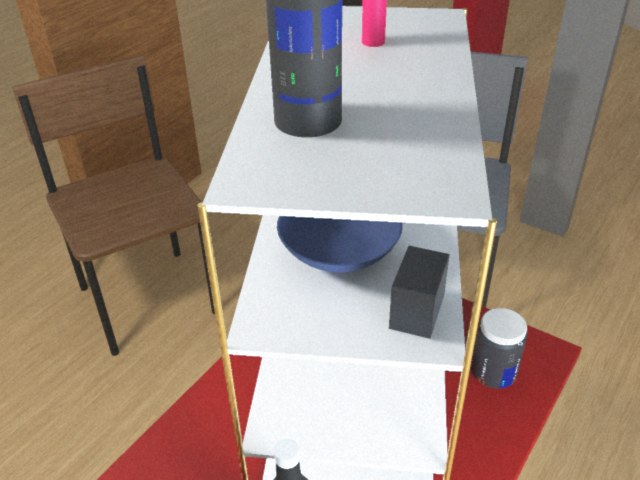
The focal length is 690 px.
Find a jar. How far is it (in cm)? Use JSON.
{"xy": [499, 348], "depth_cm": 118.2}
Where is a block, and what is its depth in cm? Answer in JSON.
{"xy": [418, 291], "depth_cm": 75.6}
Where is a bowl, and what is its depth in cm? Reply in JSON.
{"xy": [338, 241], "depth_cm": 92.6}
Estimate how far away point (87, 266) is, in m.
2.134
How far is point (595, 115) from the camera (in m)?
2.488
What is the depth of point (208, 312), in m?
2.551
